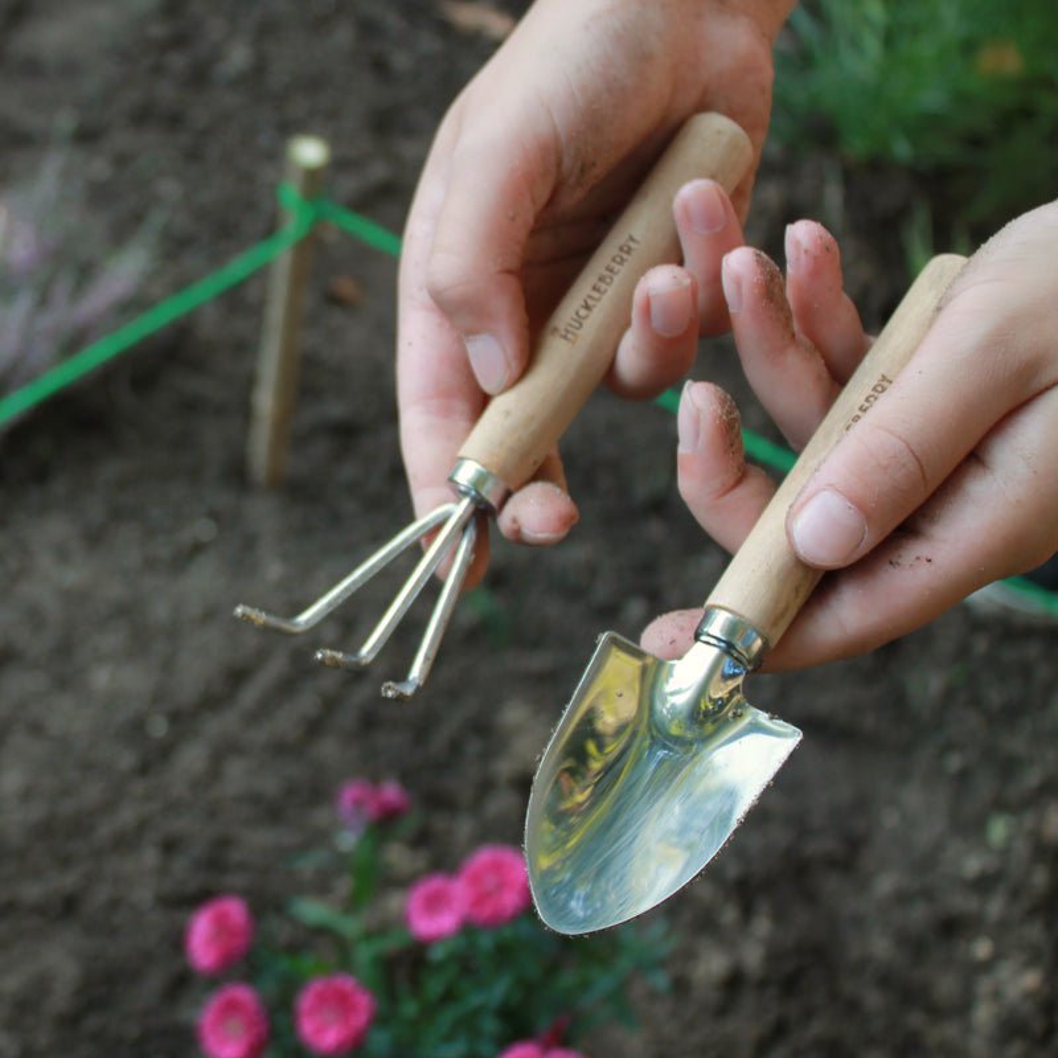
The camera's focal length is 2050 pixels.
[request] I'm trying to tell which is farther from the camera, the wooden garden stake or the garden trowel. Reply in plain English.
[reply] Probably the wooden garden stake.
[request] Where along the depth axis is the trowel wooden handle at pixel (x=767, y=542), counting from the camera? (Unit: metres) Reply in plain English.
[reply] About 0.495 m from the camera.
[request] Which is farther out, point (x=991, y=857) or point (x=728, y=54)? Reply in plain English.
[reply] Point (x=991, y=857) sits farther back.
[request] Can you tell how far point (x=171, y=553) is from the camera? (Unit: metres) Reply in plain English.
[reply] Depth: 0.824 m.
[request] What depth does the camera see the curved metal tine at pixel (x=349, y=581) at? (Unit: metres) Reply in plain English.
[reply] Its depth is about 0.508 m.
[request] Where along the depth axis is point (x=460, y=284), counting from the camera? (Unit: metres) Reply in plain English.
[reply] Approximately 0.539 m.
